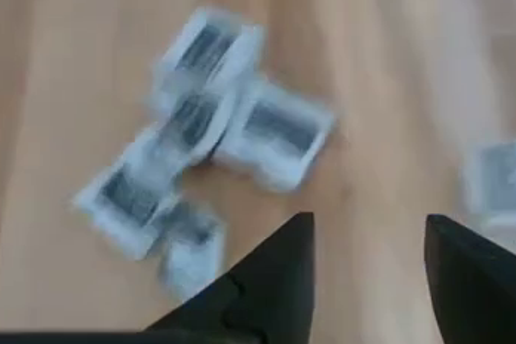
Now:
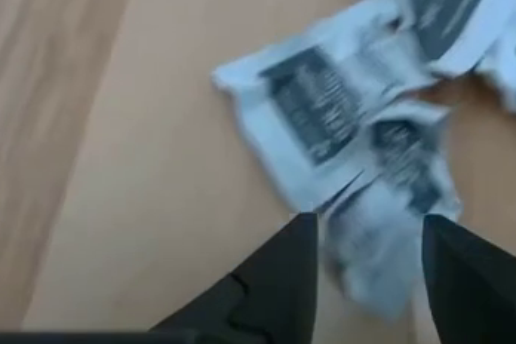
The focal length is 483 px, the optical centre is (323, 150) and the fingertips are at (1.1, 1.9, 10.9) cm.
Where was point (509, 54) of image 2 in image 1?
[235, 138]
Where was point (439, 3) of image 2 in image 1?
[193, 115]
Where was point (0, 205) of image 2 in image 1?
out of view
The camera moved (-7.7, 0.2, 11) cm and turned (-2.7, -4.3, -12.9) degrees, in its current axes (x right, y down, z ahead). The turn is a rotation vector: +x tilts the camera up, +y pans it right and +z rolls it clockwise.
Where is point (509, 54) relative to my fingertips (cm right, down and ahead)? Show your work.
Same point in image 1: (235, 138)
Lens distortion: small
Without the rotation = (235, 138) rotated by (2.7, 4.3, 12.9) degrees = (279, 100)
Parallax in x = 279 - 509 = -230 px
Pixels from centre = 279 - 323 = -44 px
Depth = (focal length × move right - pixels from centre × move ahead) / parallax = (483 × (-7.7) - (-44) × 11) / (-230) = (-3719.1 - (-484)) / (-230) = -3235.1 / (-230) = 14.1 cm
Right of the camera = (x - centre x) × depth / focal length = (509 - 323) × 14.1 / 483 = 5.4 cm
Down from the camera = (y - centre y) × depth / focal length = (54 - 150) × 14.1 / 483 = -2.8 cm
From the fingertips = (right, down, depth) - fingertips = (5.4, -2.8, 14.1) - (1.1, 1.9, 10.9) = (4.3, -4.7, 3.2) cm
Between the fingers? no
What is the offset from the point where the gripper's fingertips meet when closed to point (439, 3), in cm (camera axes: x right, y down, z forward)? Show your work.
Same point in image 1: (193, 115)
Lens distortion: small
Without the rotation = (193, 115) rotated by (2.7, 4.3, 12.9) degrees = (244, 69)
Parallax in x = 244 - 439 = -195 px
Pixels from centre = 244 - 323 = -79 px
Depth = (focal length × move right - pixels from centre × move ahead) / parallax = (483 × (-7.7) - (-79) × 11) / (-195) = (-3719.1 - (-869)) / (-195) = -2850.1 / (-195) = 14.6 cm
Right of the camera = (x - centre x) × depth / focal length = (439 - 323) × 14.6 / 483 = 3.5 cm
Down from the camera = (y - centre y) × depth / focal length = (3 - 150) × 14.6 / 483 = -4.4 cm
From the fingertips = (right, down, depth) - fingertips = (3.5, -4.4, 14.6) - (1.1, 1.9, 10.9) = (2.4, -6.3, 3.7) cm
Between the fingers? no
